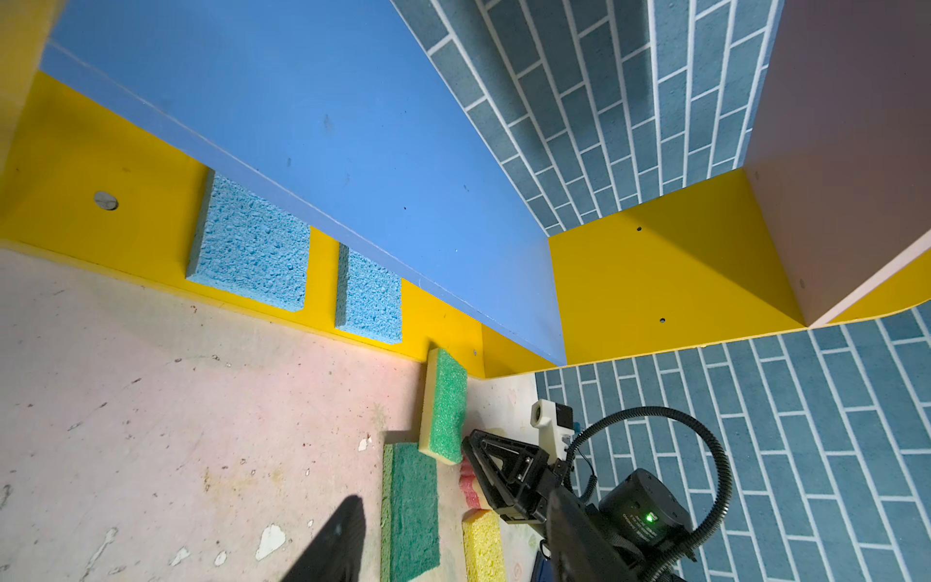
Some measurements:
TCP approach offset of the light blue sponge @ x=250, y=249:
175 mm.
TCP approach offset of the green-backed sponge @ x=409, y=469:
176 mm.
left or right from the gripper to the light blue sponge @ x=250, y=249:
Left.
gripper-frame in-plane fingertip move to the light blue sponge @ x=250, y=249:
145 mm left, then 23 mm up.
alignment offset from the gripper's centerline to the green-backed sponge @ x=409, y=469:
43 mm left, then 195 mm down.
